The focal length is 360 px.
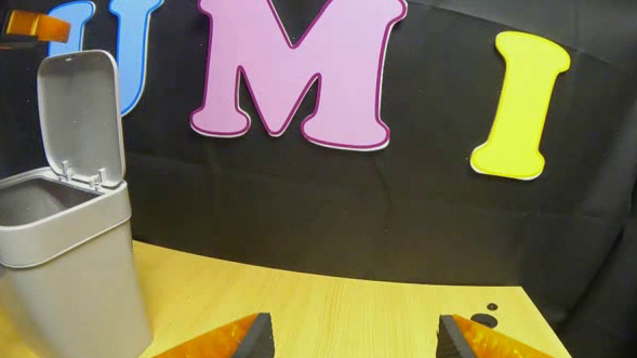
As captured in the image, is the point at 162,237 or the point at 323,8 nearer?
the point at 323,8

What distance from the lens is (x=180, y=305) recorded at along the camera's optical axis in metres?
0.544

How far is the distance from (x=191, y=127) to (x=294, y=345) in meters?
0.450

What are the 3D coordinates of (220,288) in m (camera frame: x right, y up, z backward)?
(-0.194, -0.237, -0.617)

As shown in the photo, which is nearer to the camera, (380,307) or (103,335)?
(103,335)

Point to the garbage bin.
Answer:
[54, 272]

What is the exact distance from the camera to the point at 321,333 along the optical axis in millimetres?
515

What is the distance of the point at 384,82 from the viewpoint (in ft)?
1.720

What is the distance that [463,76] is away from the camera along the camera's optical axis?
51.2 cm

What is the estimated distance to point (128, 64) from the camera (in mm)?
538

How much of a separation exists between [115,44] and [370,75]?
1.590ft

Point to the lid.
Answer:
[81, 118]

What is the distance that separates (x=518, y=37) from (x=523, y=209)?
37.3 cm

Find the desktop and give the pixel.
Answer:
(352, 347)

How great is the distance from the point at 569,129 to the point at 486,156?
19.7cm

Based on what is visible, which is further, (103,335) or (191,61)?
(191,61)

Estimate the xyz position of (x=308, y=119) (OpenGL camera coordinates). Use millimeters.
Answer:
(-17, 110, -552)

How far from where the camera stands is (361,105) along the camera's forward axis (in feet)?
1.762

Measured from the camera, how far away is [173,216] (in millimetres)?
677

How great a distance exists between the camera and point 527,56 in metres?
0.490
